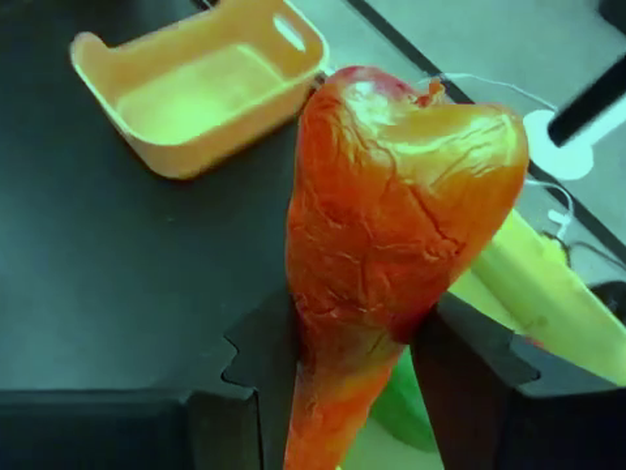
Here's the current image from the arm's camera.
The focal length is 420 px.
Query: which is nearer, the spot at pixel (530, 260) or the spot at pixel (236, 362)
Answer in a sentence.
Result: The spot at pixel (236, 362) is closer to the camera.
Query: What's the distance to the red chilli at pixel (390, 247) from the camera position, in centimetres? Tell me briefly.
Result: Depth: 7.2 centimetres.
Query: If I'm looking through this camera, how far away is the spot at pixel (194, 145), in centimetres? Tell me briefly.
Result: Close to 26.2 centimetres.
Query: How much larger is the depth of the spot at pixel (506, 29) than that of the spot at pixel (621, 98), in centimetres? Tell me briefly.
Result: by 52.1 centimetres
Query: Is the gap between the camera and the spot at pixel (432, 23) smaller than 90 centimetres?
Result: nope
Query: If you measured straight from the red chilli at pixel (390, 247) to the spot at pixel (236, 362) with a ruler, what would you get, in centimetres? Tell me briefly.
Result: About 3.1 centimetres apart.
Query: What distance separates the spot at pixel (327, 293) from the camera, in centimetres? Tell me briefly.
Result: Roughly 8.3 centimetres from the viewpoint.
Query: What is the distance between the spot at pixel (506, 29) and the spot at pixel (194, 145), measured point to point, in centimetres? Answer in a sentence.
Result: It's about 195.9 centimetres.
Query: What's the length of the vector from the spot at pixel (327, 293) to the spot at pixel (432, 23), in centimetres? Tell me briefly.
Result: About 190.1 centimetres.
